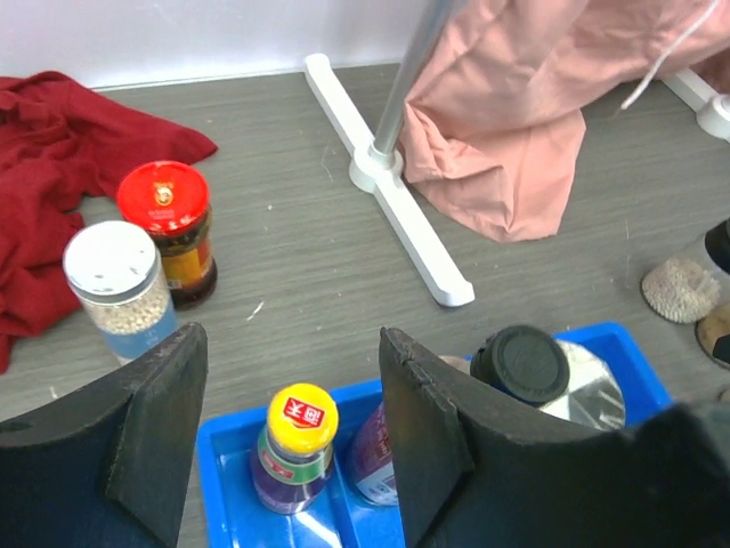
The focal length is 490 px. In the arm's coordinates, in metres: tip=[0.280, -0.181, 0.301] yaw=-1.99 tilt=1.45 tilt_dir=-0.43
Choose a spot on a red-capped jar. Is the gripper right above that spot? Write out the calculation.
Red-capped jar: at (163, 191)
Going straight down, the gripper lands at: (272, 424)
Gap right in the picture ≈ -0.083 m
Gap up in the picture ≈ 0.182 m
Picture right, in the arm's axes = (cos(yaw), sin(yaw)) = (cos(-1.99), sin(-1.99)) = (-0.407, -0.913)
Picture up, in the arm's axes = (-sin(yaw), cos(yaw)) = (0.913, -0.407)
Move = gap right × picture right + gap up × picture up = -0.083 × (-0.407, -0.913) + 0.182 × (0.913, -0.407) = (0.200, 0.002) m
Goal = tip + move = (0.280, -0.181) + (0.200, 0.002) = (0.480, -0.179) m
Distance to move = √(0.200² + 0.002²) = 0.200 m
Lined up (within 0.02 m)? 0.200 ≥ 0.02, so no
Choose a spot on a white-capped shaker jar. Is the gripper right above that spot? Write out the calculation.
White-capped shaker jar: at (113, 263)
Going straight down, the gripper lands at: (272, 424)
Gap right in the picture ≈ -0.102 m
Gap up in the picture ≈ 0.110 m
Picture right, in the arm's axes = (cos(yaw), sin(yaw)) = (cos(-1.99), sin(-1.99)) = (-0.407, -0.913)
Picture up, in the arm's axes = (-sin(yaw), cos(yaw)) = (0.913, -0.407)
Move = gap right × picture right + gap up × picture up = -0.102 × (-0.407, -0.913) + 0.110 × (0.913, -0.407) = (0.142, 0.048) m
Goal = tip + move = (0.280, -0.181) + (0.142, 0.048) = (0.422, -0.133) m
Distance to move = √(0.142² + 0.048²) = 0.150 m
Lined up (within 0.02 m)? 0.150 ≥ 0.02, so no
